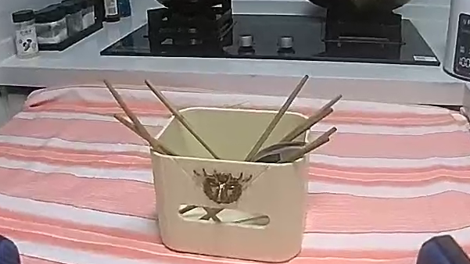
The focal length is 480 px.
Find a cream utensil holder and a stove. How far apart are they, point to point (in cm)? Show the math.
Cream utensil holder: at (231, 208), depth ≈ 48.3 cm
Stove: at (217, 31), depth ≈ 117.6 cm
Difference in the image plane ≈ 27.0 cm
Depth difference = 117.6 - 48.3 = 69.3 cm
Distance = √(difference in the image plane² + depth difference²) = √(27.0² + 69.3²) = 74.4 cm
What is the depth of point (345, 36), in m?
1.099
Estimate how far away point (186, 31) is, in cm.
118.4
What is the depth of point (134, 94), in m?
0.943
